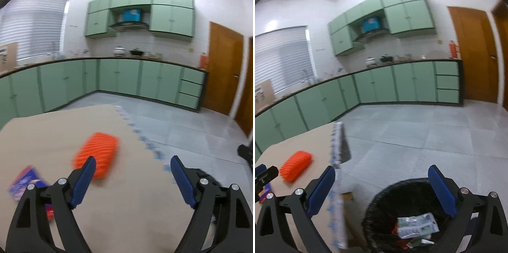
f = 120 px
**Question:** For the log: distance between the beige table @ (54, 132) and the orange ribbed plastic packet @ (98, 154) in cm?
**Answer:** Around 20 cm.

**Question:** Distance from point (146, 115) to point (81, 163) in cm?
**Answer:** Around 149 cm.

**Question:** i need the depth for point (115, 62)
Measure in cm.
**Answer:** Around 207 cm.

